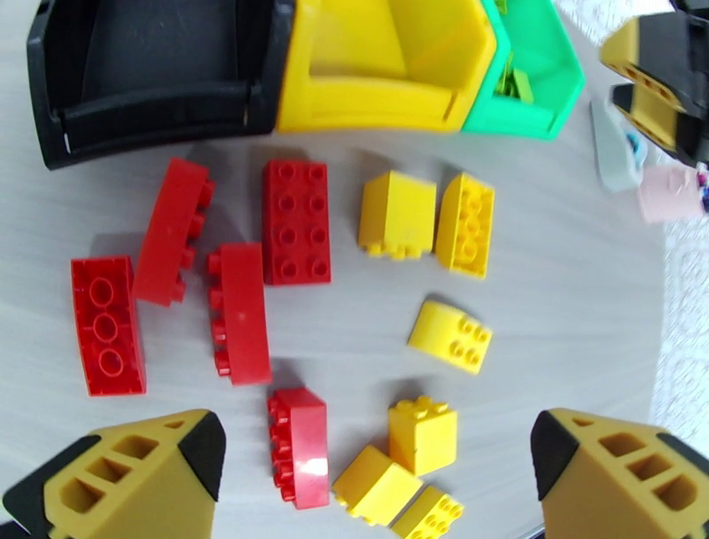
Operator: From the viewpoint of someone looking back toward the camera, is the black bin at (151, 116) on their left or right?
Robot: right
Operator: Is the horizontal gap from the black bin at (151, 116) to the left edge bigger than half the image width?
Robot: no
